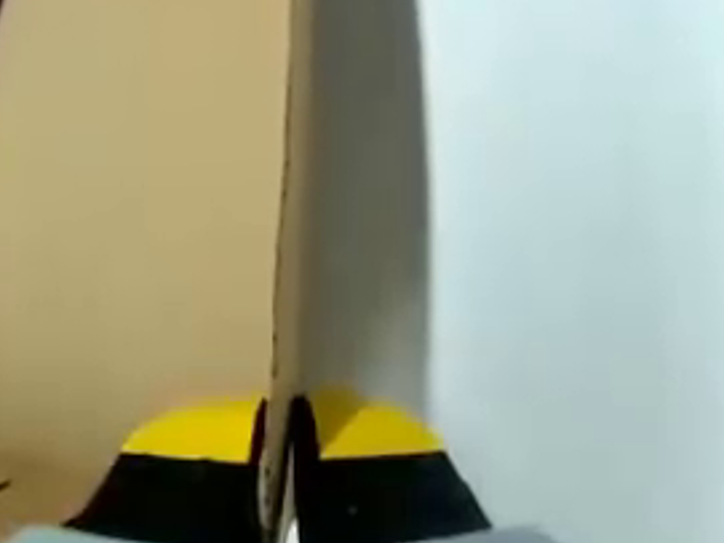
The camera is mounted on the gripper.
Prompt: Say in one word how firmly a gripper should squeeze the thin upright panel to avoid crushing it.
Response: Gently

Prompt: Check whether the distance from the camera to point [49, 268] is below 9 cm.
Response: no

Prompt: Tell me if the spot @ [551, 172] is beyond 30 cm from the camera.
Response: no

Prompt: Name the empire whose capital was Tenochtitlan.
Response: The Aztec Empire

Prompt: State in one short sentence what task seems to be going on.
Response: The gripper seems to be grasping the edge of a thin tan panel, perhaps cardboard.

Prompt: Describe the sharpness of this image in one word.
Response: Blurry

Prompt: Would point [257, 474] be farther from the viewpoint than point [687, 512]?
Response: no

